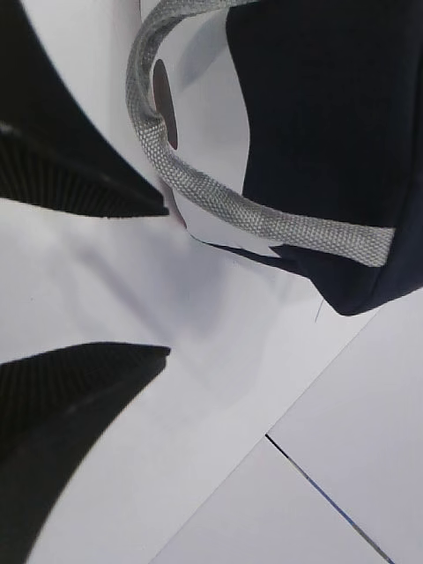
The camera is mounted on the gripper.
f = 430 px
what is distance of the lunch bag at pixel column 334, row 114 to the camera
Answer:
19 cm
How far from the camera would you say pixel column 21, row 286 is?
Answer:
32 cm
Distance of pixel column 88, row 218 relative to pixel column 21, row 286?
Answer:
7 cm
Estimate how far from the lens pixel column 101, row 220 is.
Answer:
34 cm
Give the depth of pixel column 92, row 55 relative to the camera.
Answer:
29 cm
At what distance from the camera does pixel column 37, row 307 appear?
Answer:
33 cm
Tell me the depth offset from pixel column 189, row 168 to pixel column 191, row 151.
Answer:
6 cm
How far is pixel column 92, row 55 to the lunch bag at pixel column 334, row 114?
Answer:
19 cm
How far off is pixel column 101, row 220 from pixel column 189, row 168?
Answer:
15 cm
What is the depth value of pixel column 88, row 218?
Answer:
33 cm
